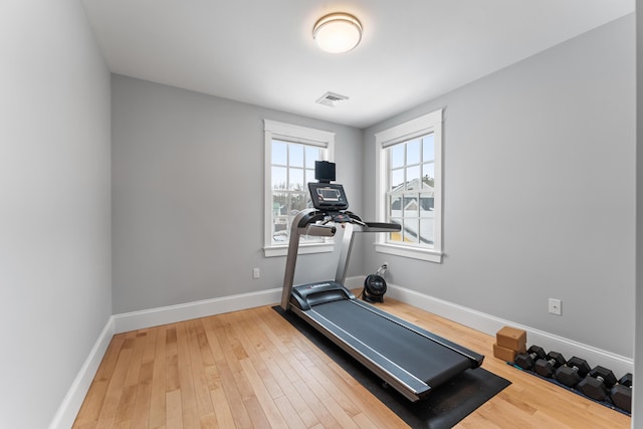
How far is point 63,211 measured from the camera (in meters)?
1.56

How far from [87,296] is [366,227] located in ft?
7.84

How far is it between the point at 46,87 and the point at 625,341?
384 centimetres

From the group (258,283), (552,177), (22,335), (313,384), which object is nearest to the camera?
(22,335)

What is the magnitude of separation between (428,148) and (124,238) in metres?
3.60

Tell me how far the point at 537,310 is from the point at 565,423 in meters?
1.00

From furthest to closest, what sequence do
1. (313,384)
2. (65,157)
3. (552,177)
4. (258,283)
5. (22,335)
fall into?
(258,283)
(552,177)
(313,384)
(65,157)
(22,335)

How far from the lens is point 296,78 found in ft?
9.36

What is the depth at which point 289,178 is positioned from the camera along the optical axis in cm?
392

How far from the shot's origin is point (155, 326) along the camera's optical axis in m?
2.91

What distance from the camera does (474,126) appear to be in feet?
9.50

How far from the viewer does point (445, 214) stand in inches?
126

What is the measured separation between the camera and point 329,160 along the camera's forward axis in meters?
4.14

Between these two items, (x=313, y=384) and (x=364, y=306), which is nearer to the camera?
(x=313, y=384)

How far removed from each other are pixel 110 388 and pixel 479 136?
3.80m

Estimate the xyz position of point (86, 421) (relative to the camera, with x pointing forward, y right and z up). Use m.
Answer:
(1.61, -1.36, -1.20)

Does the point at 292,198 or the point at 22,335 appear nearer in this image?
the point at 22,335

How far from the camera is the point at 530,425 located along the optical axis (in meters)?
1.59

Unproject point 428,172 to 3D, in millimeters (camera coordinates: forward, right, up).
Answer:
(3527, 1360, 537)

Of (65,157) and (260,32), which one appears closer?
(65,157)

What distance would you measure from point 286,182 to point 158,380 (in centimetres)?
260

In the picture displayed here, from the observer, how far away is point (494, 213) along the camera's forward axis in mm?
2727

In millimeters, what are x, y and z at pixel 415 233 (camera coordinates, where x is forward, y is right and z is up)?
(3695, 1251, -254)
